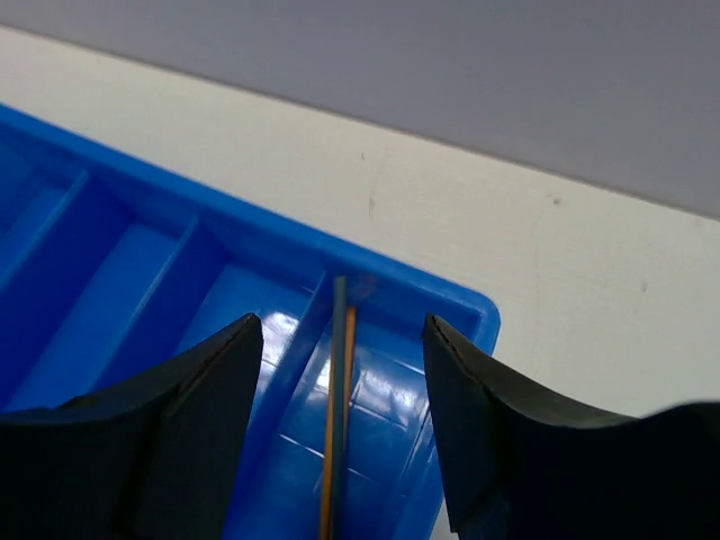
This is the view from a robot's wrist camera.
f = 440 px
Estimate the left/right move needed to align the gripper with the orange stick at column 327, row 473. Reply in plain English.
The TCP must translate sideways to align with the orange stick at column 327, row 473, by 1.2 centimeters left.

Which side of the fingers is the dark blue stick at column 338, row 381 on, and how far over? Reply in plain English.
The lateral offset of the dark blue stick at column 338, row 381 from the gripper fingertips is 0.7 centimeters left.

